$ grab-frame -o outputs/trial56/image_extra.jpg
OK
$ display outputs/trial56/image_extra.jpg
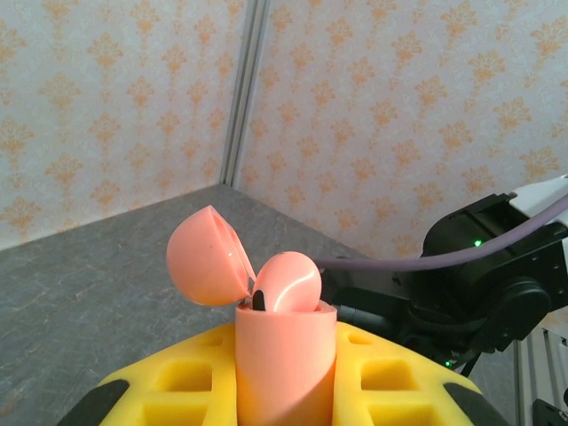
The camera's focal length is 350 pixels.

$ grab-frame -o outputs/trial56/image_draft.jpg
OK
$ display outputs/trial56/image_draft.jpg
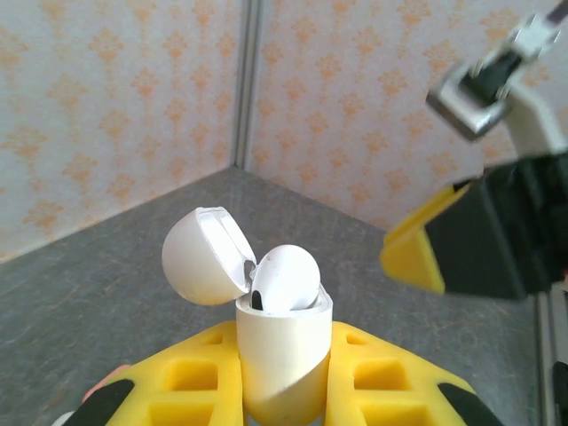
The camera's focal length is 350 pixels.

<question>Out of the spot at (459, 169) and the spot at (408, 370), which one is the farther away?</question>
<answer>spot at (459, 169)</answer>
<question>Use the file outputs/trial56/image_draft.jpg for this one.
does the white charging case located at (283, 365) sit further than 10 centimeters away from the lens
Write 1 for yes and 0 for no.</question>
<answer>0</answer>
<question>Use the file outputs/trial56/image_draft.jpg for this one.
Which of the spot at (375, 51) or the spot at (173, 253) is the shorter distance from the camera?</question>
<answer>spot at (173, 253)</answer>
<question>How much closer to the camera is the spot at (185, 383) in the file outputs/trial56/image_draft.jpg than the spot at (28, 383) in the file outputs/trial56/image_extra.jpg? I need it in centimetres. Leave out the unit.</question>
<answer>28.3</answer>
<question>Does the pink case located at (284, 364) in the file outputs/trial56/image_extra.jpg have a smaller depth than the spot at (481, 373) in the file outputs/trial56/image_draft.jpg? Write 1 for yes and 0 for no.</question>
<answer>1</answer>
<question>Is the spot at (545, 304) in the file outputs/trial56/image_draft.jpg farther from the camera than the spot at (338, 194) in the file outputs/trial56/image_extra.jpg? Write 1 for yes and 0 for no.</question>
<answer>0</answer>
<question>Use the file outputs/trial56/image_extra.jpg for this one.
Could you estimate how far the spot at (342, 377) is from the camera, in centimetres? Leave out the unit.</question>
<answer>6.3</answer>
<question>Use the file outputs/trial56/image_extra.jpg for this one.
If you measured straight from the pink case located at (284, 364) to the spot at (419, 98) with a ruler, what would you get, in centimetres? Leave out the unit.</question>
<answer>69.8</answer>
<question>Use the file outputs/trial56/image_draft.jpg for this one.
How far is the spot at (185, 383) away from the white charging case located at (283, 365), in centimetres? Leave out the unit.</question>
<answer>2.1</answer>
